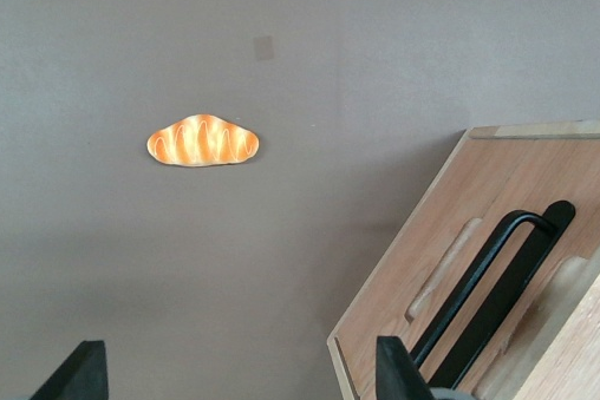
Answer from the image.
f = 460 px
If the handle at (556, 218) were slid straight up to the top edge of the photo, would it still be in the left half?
no
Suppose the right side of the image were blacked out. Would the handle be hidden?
yes
